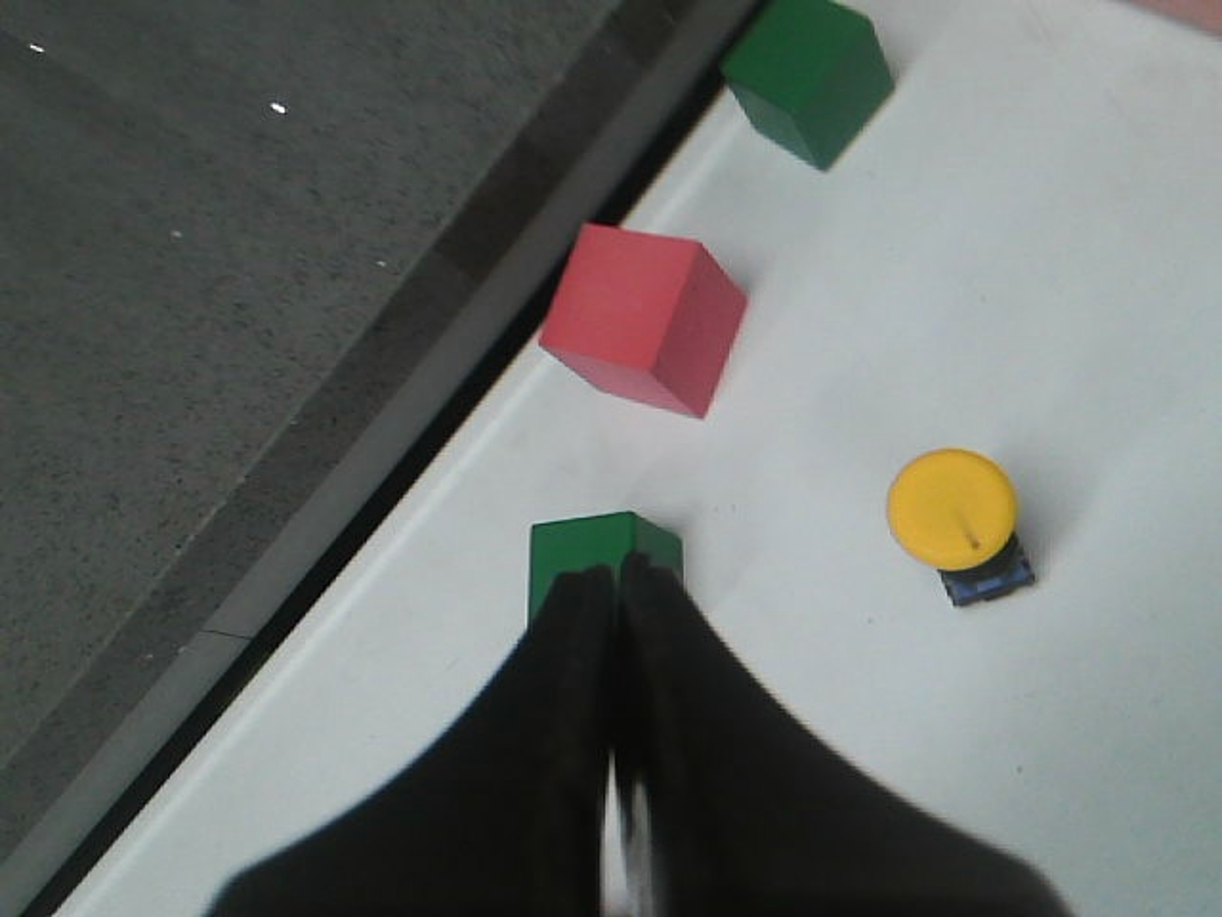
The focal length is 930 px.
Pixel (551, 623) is 0.279 m above the tabletop.
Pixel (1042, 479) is 0.000 m above the tabletop.
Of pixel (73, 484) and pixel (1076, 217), pixel (1076, 217) is lower.
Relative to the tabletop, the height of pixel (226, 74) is 0.093 m.
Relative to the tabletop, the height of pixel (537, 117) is 0.091 m.
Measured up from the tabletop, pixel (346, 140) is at 0.093 m.
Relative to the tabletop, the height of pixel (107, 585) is 0.095 m.
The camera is 0.370 m above the tabletop.
